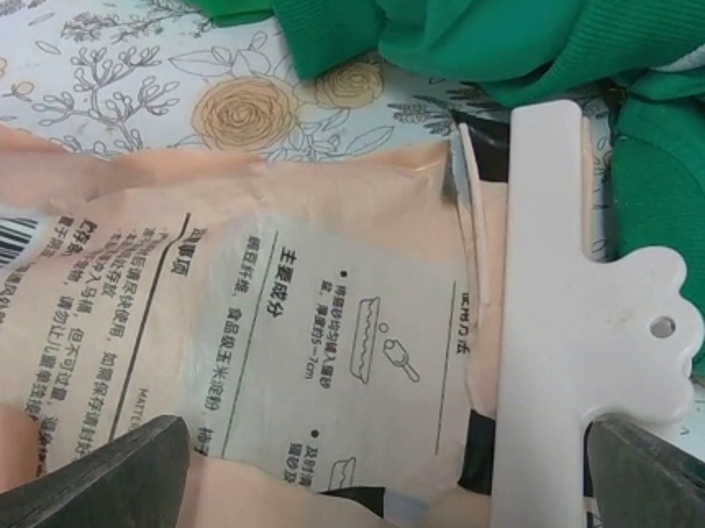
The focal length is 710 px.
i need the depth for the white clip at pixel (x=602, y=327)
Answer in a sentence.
Relative to the camera, the white clip at pixel (x=602, y=327) sits at a depth of 16.7 centimetres.

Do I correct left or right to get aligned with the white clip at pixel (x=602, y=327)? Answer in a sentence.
To line up with the white clip at pixel (x=602, y=327), the gripper must shift right.

